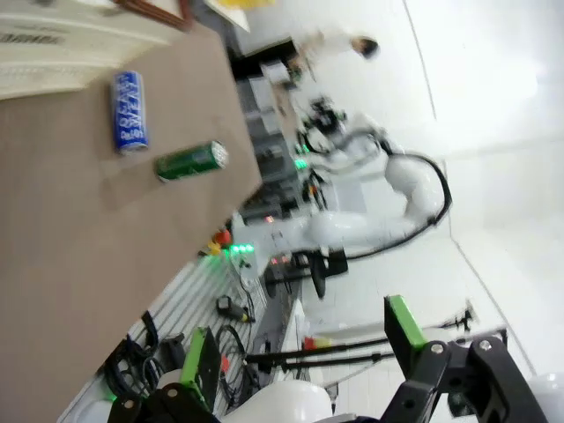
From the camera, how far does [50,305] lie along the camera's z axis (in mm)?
287

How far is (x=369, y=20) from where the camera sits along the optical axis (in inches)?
136.33

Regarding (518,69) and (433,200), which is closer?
(433,200)

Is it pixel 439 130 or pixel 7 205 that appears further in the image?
pixel 439 130

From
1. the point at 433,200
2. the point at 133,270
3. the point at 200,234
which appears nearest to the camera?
the point at 133,270

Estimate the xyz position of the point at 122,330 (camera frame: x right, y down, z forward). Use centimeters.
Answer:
(-22.7, 16.2, 39.6)

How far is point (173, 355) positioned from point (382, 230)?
741 millimetres

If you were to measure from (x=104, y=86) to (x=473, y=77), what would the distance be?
438.6cm

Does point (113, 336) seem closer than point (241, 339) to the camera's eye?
Yes

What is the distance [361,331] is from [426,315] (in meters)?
2.42

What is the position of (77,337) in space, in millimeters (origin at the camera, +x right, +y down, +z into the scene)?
(-249, 147, 315)

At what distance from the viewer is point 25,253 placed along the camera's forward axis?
0.27 m

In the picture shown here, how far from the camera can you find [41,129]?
0.31 metres

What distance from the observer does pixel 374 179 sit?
13.618ft

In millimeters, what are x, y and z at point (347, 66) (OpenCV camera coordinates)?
(864, -1982, 3837)

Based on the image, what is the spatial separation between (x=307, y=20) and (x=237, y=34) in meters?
1.02

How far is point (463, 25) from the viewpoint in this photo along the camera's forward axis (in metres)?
3.13

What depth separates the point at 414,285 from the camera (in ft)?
12.11

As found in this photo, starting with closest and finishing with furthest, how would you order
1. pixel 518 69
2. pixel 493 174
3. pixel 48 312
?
pixel 48 312 → pixel 518 69 → pixel 493 174

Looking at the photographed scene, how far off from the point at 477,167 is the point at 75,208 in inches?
184.32

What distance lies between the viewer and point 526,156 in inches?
139.49

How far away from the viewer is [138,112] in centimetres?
45.1

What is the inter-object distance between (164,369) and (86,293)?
33.7 cm
